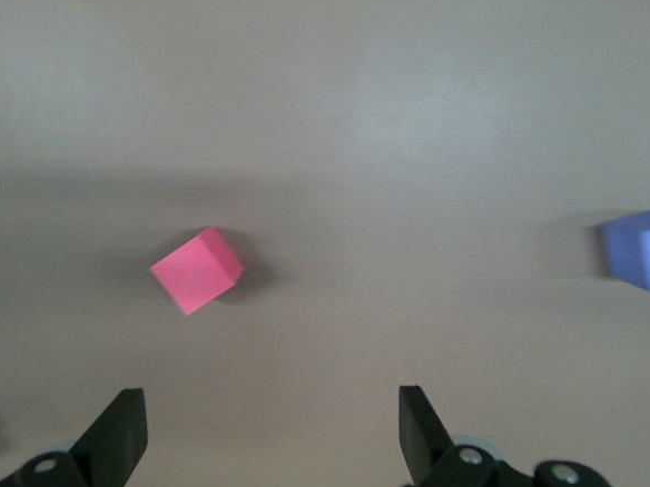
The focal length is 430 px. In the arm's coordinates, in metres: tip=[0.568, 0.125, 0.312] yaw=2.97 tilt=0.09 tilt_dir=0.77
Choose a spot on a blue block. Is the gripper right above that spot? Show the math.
Blue block: pixel (629, 237)
Where the gripper would land: (304, 238)
Gap right in the picture ≈ 0.315 m
Gap up in the picture ≈ 0.008 m
Picture right, in the arm's axes = (cos(yaw), sin(yaw)) = (cos(2.97), sin(2.97)) = (-0.985, 0.171)
Picture up, in the arm's axes = (-sin(yaw), cos(yaw)) = (-0.171, -0.985)
Move = gap right * picture right + gap up * picture up = 0.315 * (-0.985, 0.171) + 0.008 * (-0.171, -0.985) = (-0.312, 0.046) m
New position = tip + move = (0.568, 0.125) + (-0.312, 0.046) = (0.256, 0.171) m
Distance to move = sqrt((-0.312)^2 + 0.046^2) = 0.315 m
Lined up (within 0.02 m)? 0.315 >= 0.02, so no
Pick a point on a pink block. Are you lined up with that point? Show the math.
Pink block: pixel (204, 267)
Where the gripper would land: (304, 238)
Gap right in the picture ≈ -0.094 m
Gap up in the picture ≈ -0.015 m
Picture right, in the arm's axes = (cos(yaw), sin(yaw)) = (cos(2.97), sin(2.97)) = (-0.985, 0.171)
Picture up, in the arm's axes = (-sin(yaw), cos(yaw)) = (-0.171, -0.985)
Move = gap right * picture right + gap up * picture up = -0.094 * (-0.985, 0.171) + (-0.015) * (-0.171, -0.985) = (0.095, -0.001) m
New position = tip + move = (0.568, 0.125) + (0.095, -0.001) = (0.663, 0.124) m
Distance to move = sqrt(0.095^2 + (-0.001)^2) = 0.095 m
Lined up (within 0.02 m)? 0.095 >= 0.02, so no
